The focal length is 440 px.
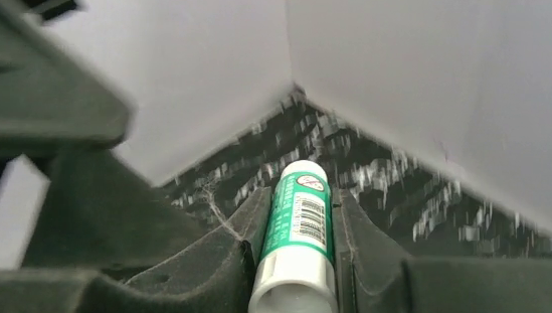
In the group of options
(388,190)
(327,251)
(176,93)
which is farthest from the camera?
(176,93)

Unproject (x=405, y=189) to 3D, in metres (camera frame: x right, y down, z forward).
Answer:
(0.216, 0.055, 0.707)

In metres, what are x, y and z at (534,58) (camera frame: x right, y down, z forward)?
(0.341, -0.129, 0.536)

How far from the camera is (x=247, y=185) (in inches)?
29.35

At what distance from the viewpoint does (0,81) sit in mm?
114

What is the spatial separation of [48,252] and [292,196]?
0.362ft

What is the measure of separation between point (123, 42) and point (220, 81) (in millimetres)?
203

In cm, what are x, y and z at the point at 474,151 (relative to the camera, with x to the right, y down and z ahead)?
(32.2, -0.8, 67.7)

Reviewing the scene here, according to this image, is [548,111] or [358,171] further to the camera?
[358,171]

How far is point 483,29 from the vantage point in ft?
1.88

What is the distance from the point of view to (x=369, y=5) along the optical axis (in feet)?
2.28

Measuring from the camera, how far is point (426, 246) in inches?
24.47

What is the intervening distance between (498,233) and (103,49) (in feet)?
2.08

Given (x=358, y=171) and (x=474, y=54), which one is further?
(x=358, y=171)

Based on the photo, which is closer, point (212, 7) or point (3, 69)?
point (3, 69)

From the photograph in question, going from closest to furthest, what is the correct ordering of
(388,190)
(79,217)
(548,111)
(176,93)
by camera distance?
(79,217) → (548,111) → (388,190) → (176,93)

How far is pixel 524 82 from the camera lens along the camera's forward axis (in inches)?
22.07

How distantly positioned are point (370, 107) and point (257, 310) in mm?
749

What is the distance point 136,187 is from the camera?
0.633 ft

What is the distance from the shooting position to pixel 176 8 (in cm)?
68.1

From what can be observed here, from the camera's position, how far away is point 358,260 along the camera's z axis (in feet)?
0.27

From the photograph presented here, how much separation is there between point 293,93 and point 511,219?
1.640ft

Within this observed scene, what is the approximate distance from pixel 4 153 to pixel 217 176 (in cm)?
66.0
